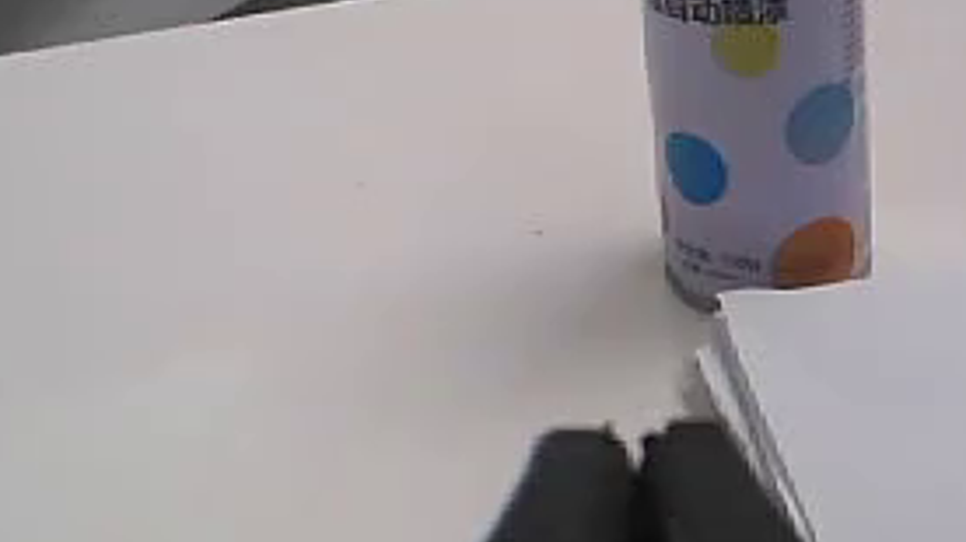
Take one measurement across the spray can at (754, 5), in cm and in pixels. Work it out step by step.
True size ≈ 5.7 cm
Edge pixels: (641, 9), (862, 2)
Apparent size = √((862 - 641)² + (9 - 2)²) = 221 px
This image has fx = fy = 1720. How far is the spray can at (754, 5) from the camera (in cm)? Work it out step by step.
Distance = focal length × true size / apparent size = 1720 × 5.7 / 221 = 44.4 cm
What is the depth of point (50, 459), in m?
0.456
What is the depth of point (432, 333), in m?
0.490
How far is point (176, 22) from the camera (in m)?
0.970
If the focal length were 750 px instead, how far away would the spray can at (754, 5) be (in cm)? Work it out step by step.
Distance = focal length × true size / apparent size = 750 × 5.7 / 221 = 19.3 cm
